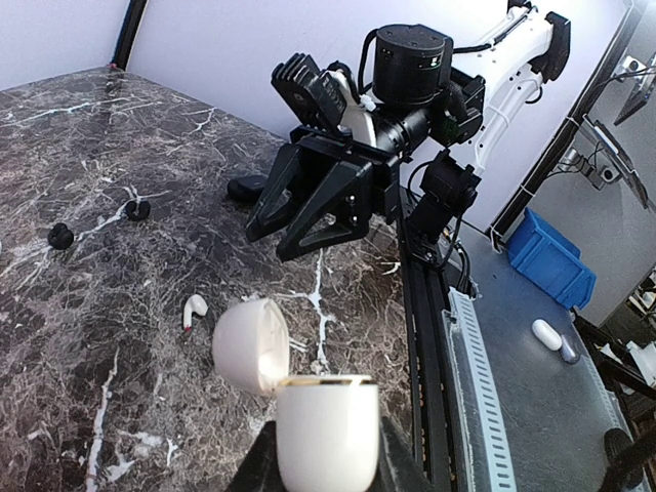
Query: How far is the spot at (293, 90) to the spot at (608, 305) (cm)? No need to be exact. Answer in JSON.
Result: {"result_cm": 151}
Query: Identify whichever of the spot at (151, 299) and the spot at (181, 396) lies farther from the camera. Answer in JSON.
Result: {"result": "spot at (151, 299)"}
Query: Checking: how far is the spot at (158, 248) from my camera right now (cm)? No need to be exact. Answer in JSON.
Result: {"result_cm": 30}
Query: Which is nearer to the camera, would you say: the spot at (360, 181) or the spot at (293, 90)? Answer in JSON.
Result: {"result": "spot at (293, 90)"}
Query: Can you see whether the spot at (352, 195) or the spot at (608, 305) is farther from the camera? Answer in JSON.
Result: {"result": "spot at (608, 305)"}
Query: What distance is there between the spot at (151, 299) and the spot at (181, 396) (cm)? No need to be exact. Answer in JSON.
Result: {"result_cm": 9}
